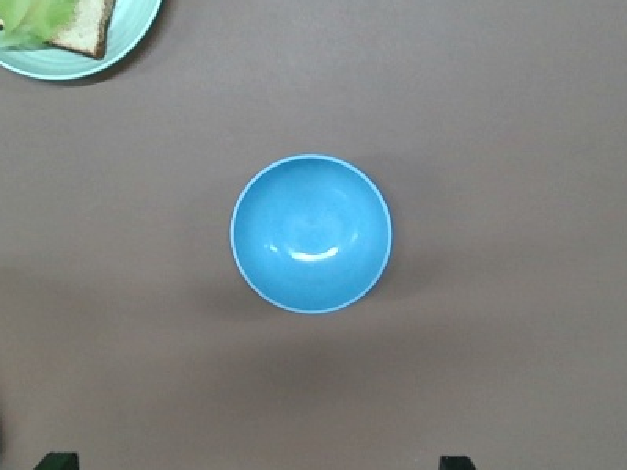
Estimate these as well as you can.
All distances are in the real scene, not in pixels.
- Any idea how far the point at (0, 227) is from the point at (483, 107)?
- That's roughly 0.459 m.
- Is the gap between the camera and the blue bowl smaller than 0.8 m? (yes/no)
- Yes
- Where along the depth axis is the point at (106, 293), counting from the camera?
- The depth is 0.576 m.
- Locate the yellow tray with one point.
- I can't spot any yellow tray.
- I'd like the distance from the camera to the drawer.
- I don't see the drawer anywhere in the frame.
